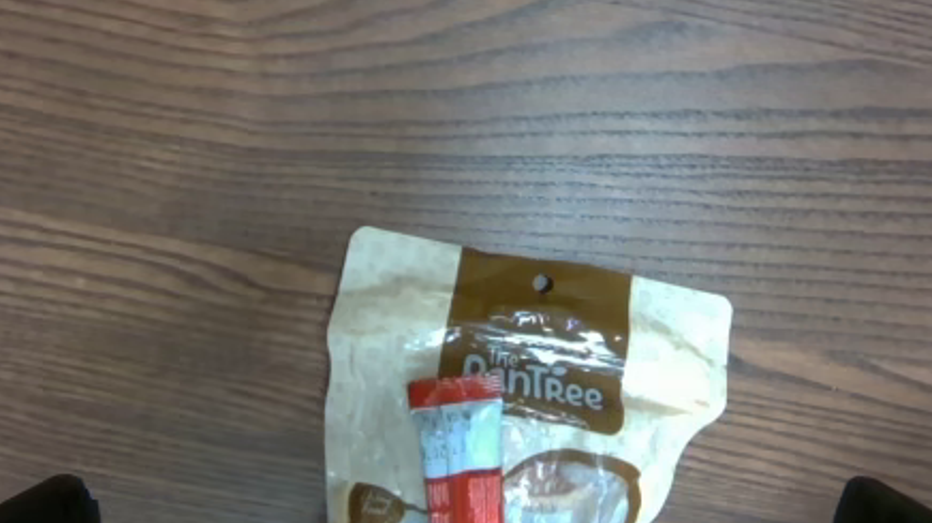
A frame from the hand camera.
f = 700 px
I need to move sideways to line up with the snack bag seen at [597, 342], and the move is 5 centimetres right.
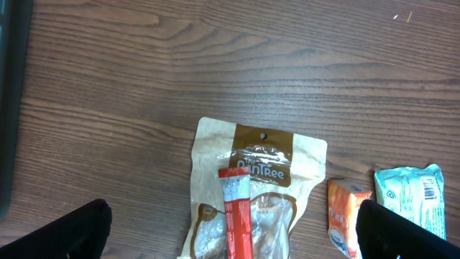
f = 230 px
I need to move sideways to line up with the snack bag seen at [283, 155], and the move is 6 centimetres right.
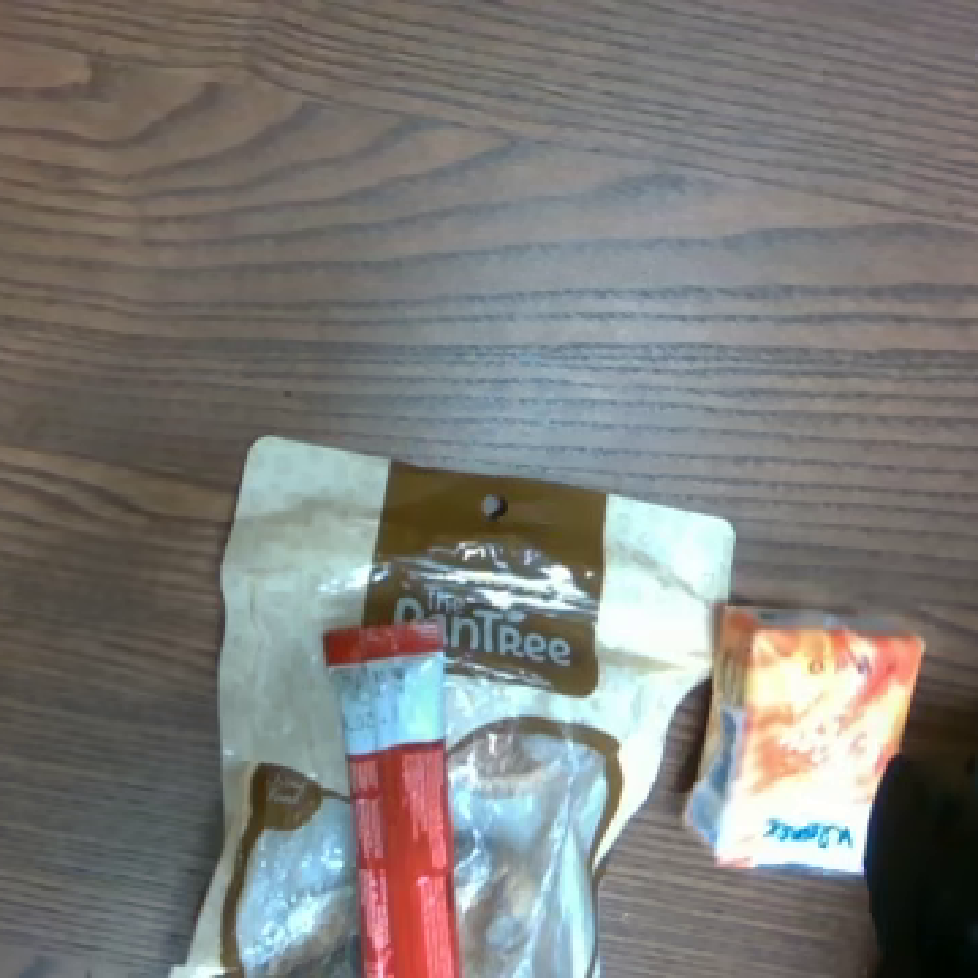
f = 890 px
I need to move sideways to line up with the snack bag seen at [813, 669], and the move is 12 centimetres right.
